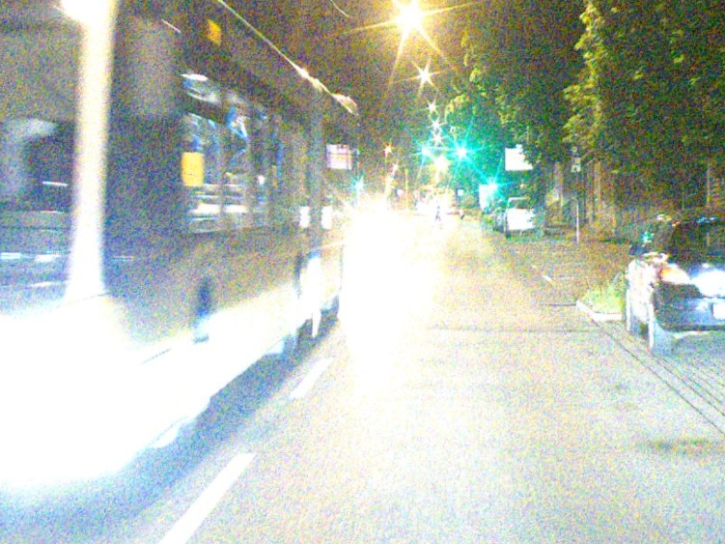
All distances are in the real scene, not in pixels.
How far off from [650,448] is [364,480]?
7.08 feet

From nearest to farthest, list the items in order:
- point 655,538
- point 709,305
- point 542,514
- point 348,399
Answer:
point 655,538 → point 542,514 → point 348,399 → point 709,305

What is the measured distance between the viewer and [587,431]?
11.0m

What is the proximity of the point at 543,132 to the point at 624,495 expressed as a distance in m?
45.3

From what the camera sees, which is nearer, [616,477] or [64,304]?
[64,304]

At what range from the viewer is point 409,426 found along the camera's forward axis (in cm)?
1112

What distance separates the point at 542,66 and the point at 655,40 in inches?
1253

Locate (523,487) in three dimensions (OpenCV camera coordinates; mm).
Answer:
(903, 1152, 8752)

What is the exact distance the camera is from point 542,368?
591 inches

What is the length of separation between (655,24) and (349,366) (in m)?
8.60

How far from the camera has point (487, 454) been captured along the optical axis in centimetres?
980

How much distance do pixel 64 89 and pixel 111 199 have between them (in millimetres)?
733

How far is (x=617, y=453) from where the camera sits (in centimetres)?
994

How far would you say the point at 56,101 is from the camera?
26.0 feet

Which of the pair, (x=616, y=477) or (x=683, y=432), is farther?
(x=683, y=432)

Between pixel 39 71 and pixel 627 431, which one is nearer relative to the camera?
pixel 39 71

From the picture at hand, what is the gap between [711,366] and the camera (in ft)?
49.1

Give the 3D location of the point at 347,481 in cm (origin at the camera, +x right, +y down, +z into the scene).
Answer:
(-8, 113, 894)

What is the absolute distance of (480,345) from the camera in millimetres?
17484

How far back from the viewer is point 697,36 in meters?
21.4

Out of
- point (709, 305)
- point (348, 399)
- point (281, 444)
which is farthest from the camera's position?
point (709, 305)

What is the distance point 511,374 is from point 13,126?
25.0 feet

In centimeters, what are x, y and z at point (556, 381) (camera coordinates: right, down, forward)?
(174, 93, 1394)
